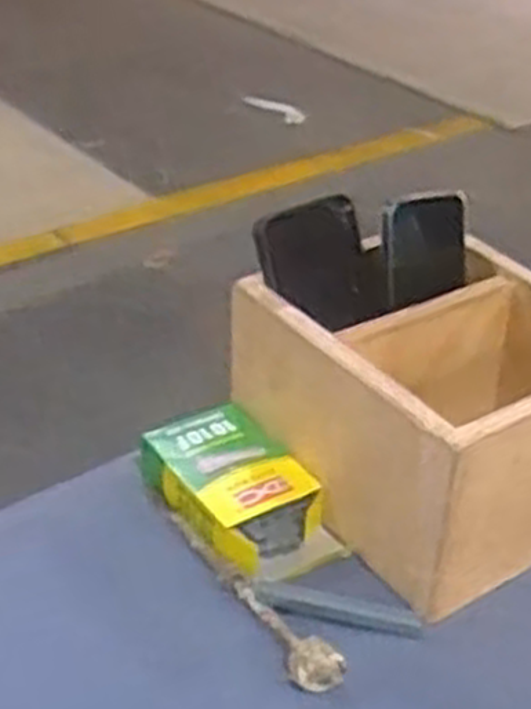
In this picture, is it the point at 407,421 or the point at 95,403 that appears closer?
the point at 407,421

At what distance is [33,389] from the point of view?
2.179m

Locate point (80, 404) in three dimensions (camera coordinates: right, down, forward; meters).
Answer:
(-0.358, 0.098, 2.178)

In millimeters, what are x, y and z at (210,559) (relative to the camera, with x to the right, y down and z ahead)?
(-33, 127, 685)

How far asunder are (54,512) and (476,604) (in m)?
0.277

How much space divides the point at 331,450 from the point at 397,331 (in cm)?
9.0

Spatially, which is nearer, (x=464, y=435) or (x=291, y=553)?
(x=464, y=435)

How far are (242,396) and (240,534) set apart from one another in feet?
0.379

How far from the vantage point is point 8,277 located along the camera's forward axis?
2.493 m

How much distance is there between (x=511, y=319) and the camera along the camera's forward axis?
75.5 cm

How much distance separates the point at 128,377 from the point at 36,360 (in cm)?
18.9

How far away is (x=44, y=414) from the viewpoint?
216.6 centimetres

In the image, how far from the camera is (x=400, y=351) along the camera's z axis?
2.349 feet

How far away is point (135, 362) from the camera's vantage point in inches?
87.47

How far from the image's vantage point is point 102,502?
73.3cm

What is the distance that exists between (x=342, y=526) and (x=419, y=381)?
0.110 metres

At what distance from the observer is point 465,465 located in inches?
23.06

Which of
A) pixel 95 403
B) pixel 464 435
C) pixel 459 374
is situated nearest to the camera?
pixel 464 435

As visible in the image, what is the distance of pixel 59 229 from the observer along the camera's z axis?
104.98 inches

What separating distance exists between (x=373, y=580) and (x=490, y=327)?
0.196 meters

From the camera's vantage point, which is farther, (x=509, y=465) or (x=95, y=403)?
(x=95, y=403)

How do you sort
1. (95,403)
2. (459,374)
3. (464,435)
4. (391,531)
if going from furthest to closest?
(95,403), (459,374), (391,531), (464,435)

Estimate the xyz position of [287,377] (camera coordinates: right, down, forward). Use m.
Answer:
(0.015, 0.015, 0.713)
